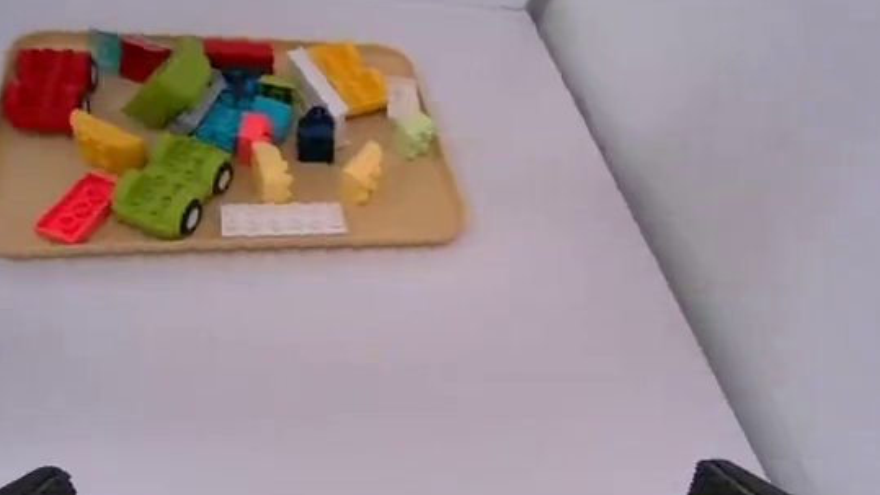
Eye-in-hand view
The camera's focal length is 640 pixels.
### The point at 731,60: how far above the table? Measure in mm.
147 millimeters.

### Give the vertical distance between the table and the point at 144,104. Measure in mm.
31 millimeters.

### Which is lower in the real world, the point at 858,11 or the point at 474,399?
The point at 474,399.

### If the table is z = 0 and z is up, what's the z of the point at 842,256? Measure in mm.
122 millimeters.

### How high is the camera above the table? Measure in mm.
392 millimeters.

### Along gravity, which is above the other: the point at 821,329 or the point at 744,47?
The point at 744,47.

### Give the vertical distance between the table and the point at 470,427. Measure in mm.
0 millimeters.

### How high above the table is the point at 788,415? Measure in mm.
20 millimeters.

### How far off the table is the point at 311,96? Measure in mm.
29 millimeters.

